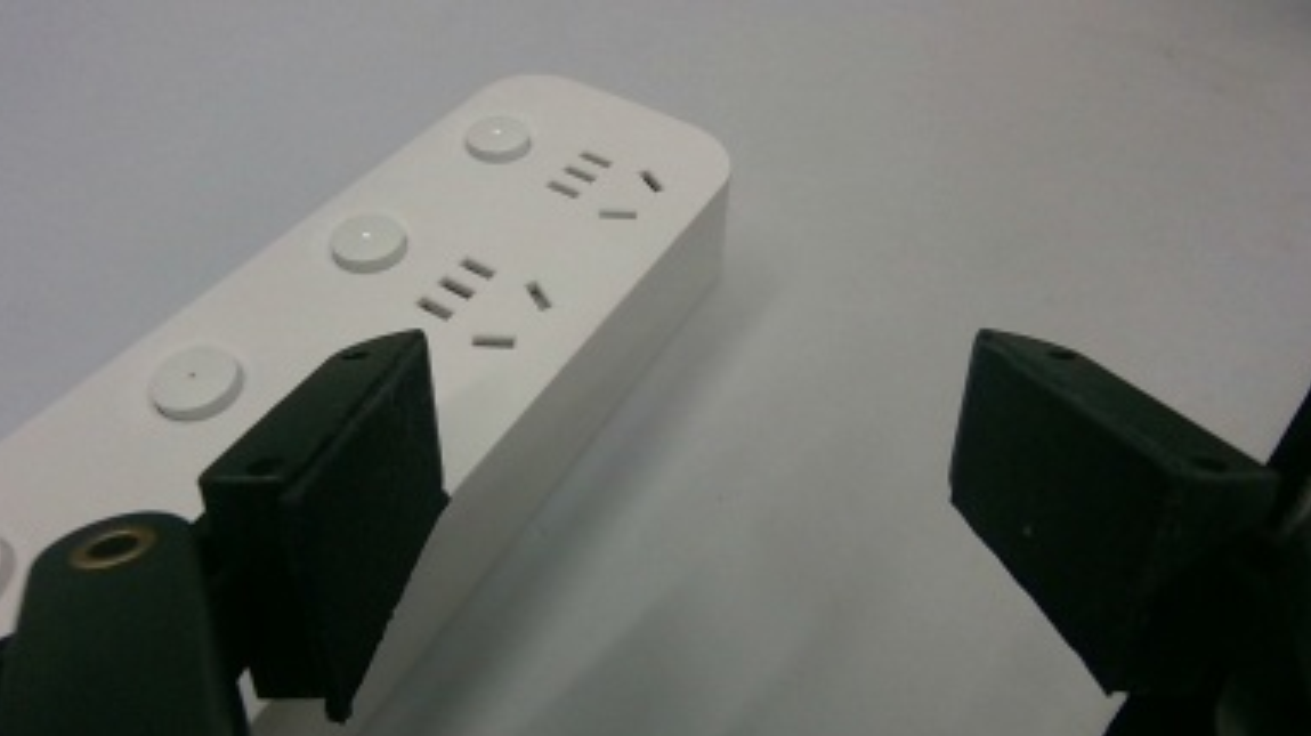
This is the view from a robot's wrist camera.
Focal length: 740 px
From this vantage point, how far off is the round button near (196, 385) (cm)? about 12.2 centimetres
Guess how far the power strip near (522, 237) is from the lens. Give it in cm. about 15.0 centimetres
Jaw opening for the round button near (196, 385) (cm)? about 1.5 centimetres
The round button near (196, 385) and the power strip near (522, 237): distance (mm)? about 64 millimetres
